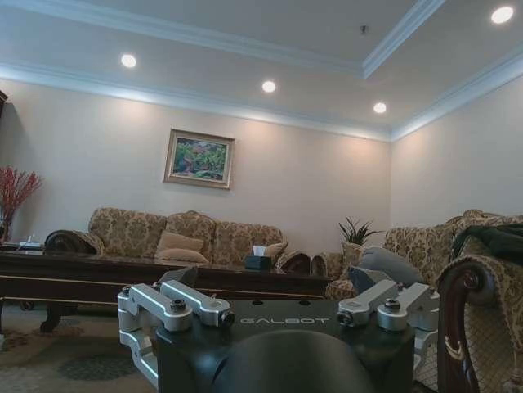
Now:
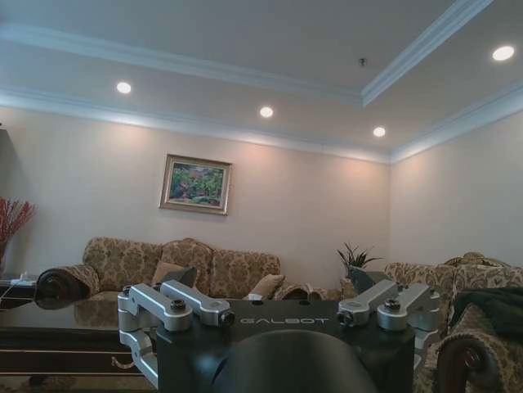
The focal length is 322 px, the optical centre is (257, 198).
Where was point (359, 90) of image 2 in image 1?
[361, 62]
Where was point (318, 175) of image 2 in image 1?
[319, 152]
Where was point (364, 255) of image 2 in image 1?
[364, 228]
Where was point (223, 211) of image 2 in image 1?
[226, 185]
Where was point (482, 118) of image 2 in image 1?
[482, 87]
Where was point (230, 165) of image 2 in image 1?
[233, 141]
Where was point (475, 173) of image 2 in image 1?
[474, 142]
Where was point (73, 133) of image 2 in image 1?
[78, 108]
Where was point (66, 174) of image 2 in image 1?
[71, 147]
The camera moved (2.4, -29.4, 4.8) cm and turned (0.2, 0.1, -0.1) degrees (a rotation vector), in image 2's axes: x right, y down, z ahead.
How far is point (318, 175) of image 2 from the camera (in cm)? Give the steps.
Same point in image 1: (319, 152)
Lens distortion: small
Without the rotation = (319, 152) rotated by (-0.2, -0.1, 0.1) degrees = (318, 153)
Shift in y = 153 - 175 = -22 px
Pixels from centre = 153 - 198 = -45 px
Depth = (focal length * move down - pixels from centre * move ahead) / shift = (322 * (-29.4) - (-45) * 4.8) / (-22) = (-9466.8 - (-216)) / (-22) = -9250.8 / (-22) = 420.5 cm
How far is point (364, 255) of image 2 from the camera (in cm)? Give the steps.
Same point in image 1: (364, 228)
Lens distortion: small
Without the rotation = (364, 228) rotated by (-0.2, -0.1, 0.1) degrees = (363, 229)
Shift in y = 229 - 255 = -26 px
Pixels from centre = 229 - 198 = 31 px
Depth = (focal length * move down - pixels from centre * move ahead) / shift = (322 * (-29.4) - 31 * 4.8) / (-26) = (-9466.8 - 148.8) / (-26) = -9615.6 / (-26) = 369.8 cm
